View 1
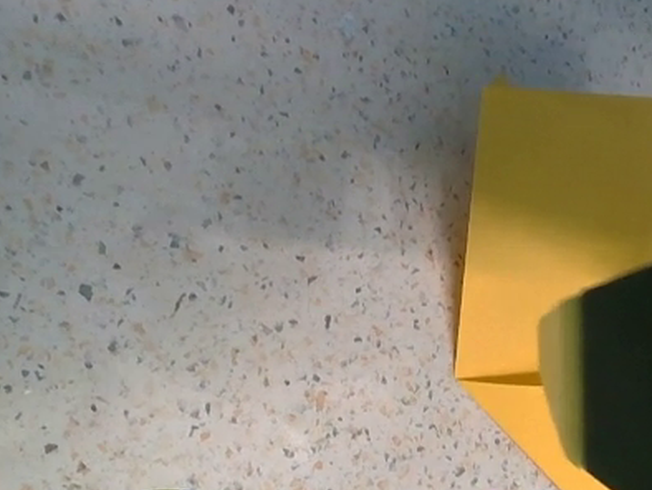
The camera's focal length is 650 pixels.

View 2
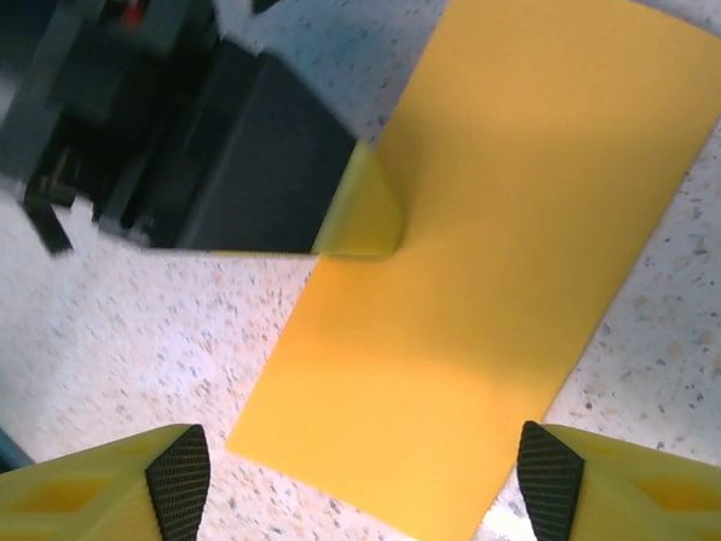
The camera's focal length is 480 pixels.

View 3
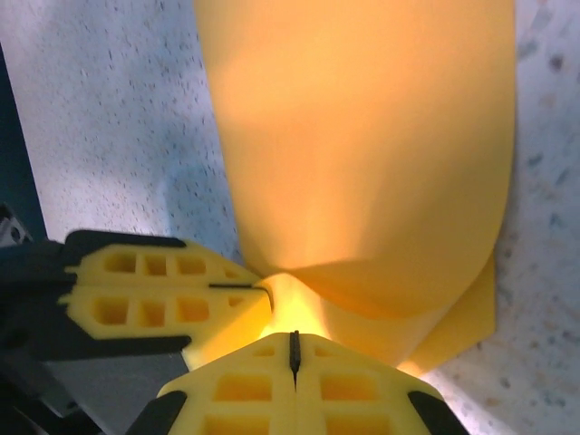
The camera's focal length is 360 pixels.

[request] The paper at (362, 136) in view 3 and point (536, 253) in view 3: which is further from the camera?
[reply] The paper at (362, 136) in view 3.
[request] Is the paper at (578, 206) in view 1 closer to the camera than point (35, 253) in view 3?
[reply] Nope.
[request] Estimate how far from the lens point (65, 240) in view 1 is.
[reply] 16.4 cm.
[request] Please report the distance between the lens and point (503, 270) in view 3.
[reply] 7.3 cm.
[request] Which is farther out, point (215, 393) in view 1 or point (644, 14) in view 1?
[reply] Point (644, 14) in view 1.
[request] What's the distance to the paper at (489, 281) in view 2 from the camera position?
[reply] 17.7 cm.
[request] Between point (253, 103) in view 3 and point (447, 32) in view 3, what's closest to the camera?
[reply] Point (447, 32) in view 3.
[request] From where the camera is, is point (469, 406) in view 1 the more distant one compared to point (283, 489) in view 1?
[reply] Yep.
